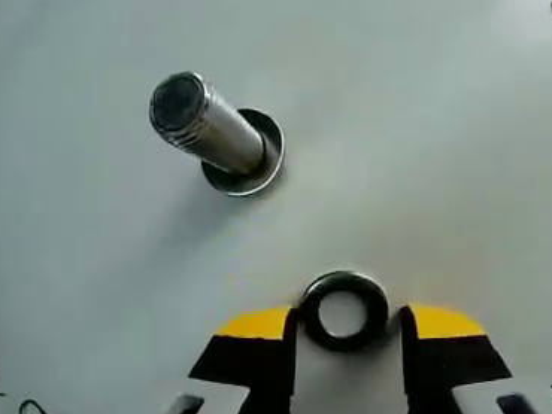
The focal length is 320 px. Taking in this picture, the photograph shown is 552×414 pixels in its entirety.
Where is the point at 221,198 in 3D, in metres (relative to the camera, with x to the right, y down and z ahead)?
(-0.025, -0.003, 0.143)

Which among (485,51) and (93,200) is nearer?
(485,51)

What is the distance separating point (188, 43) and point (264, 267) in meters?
0.12

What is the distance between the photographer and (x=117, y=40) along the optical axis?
169mm

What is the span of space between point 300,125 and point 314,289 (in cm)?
7.1

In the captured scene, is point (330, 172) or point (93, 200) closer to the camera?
point (330, 172)

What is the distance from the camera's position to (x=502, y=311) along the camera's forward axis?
0.11m

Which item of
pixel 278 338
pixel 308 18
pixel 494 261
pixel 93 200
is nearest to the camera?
pixel 278 338

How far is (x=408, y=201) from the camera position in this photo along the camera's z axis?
0.12 metres

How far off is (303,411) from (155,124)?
0.448ft

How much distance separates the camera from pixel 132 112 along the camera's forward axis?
159mm

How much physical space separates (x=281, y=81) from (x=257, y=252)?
7.9 centimetres

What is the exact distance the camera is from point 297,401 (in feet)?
0.43

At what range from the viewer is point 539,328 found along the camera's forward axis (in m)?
0.10

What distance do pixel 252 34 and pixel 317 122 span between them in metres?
0.06

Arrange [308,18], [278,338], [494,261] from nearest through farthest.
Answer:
1. [278,338]
2. [494,261]
3. [308,18]

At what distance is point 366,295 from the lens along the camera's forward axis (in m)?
0.12

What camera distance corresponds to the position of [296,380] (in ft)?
0.43

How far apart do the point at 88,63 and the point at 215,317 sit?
180 millimetres

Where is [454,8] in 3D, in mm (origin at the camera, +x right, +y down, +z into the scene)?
(90, -105, 123)

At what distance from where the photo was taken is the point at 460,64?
12.1 cm

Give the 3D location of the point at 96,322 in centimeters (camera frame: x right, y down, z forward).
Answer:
(-11.0, 7.0, 15.8)

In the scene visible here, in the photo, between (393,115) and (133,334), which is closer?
(393,115)
